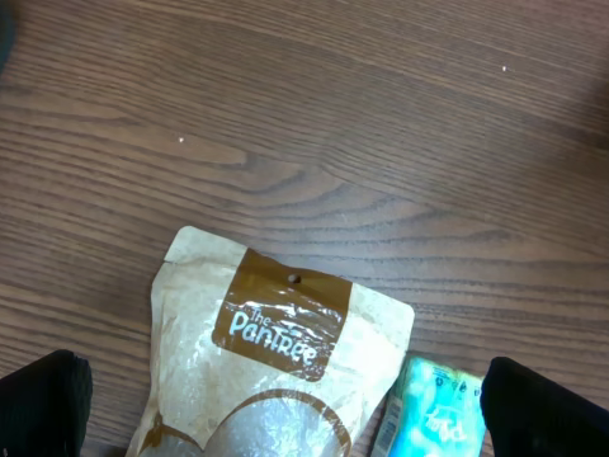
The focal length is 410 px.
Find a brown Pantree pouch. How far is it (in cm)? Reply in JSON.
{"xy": [279, 342], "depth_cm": 22.9}
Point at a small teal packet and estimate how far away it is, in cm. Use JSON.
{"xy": [432, 425], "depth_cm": 22.9}
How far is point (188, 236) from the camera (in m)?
0.253
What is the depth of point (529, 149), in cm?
29.4
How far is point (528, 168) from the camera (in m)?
0.291
